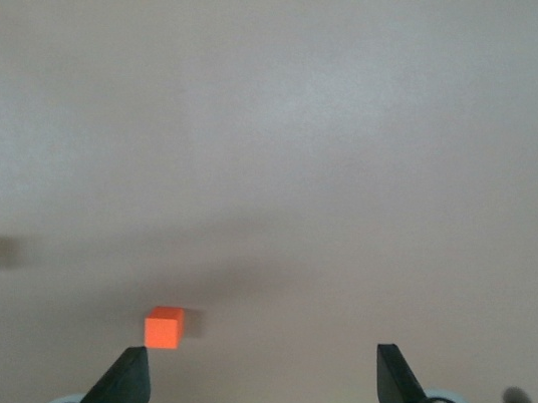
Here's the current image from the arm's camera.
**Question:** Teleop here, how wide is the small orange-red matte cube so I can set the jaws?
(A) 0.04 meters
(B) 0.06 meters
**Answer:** B

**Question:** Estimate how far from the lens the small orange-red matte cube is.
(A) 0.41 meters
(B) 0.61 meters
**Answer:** B

